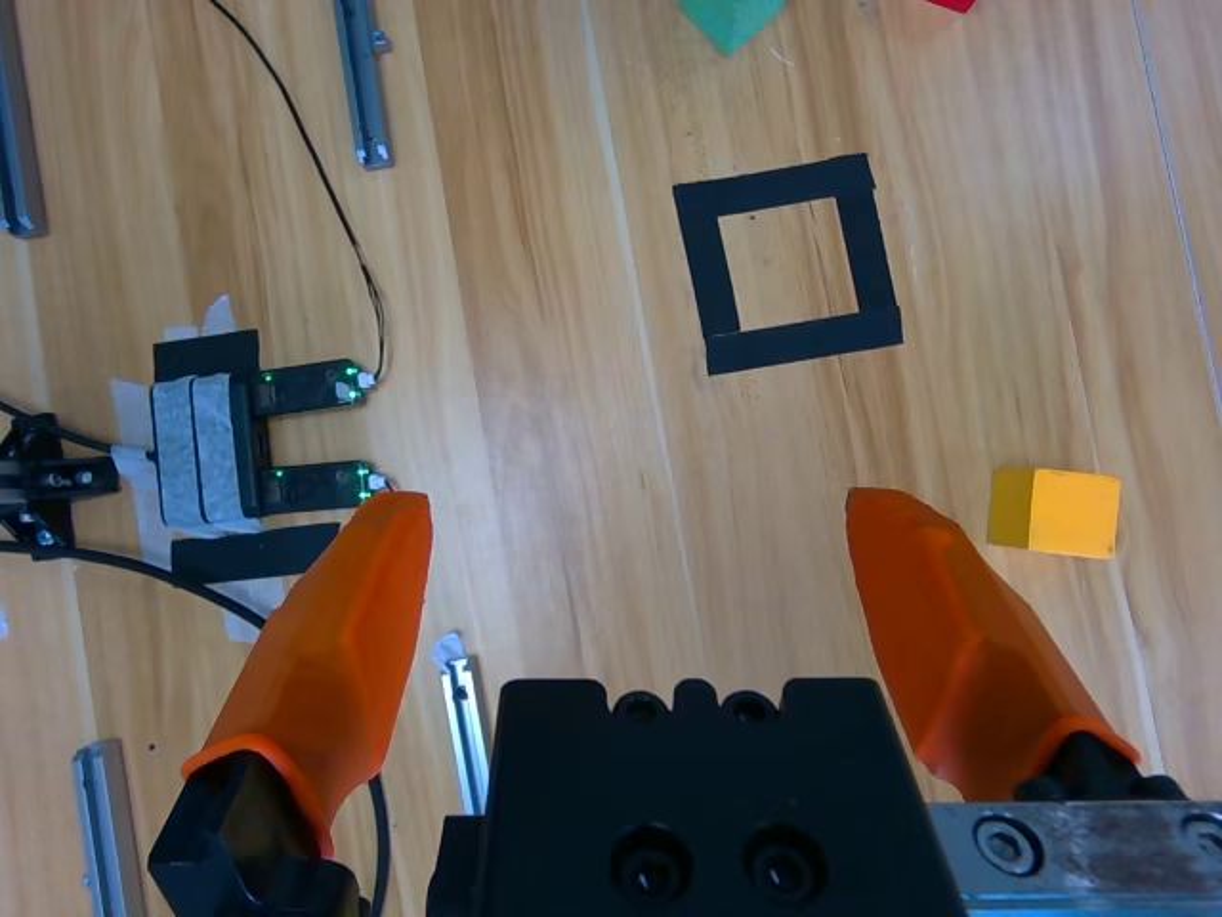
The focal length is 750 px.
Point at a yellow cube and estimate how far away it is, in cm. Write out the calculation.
Location: (1054, 512)
Edge pixels: (1050, 552), (1059, 470)
Span in the image = √((1059 − 1050)² + (552 − 470)²) = 82 px
Actual span ≈ 3.8 cm
Depth = focal length × actual span / span in the image = 750 × 3.8 / 82 = 34.8 cm
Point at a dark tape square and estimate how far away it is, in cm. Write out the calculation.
Location: (787, 260)
Edge pixels: (772, 170), (805, 360)
Span in the image = √((805 − 772)² + (360 − 170)²) = 193 px
Actual span ≈ 10.1 cm
Depth = focal length × actual span / span in the image = 750 × 10.1 / 193 = 39.2 cm
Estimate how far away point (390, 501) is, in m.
0.135
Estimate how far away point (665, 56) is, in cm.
39.2
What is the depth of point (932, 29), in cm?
39.0
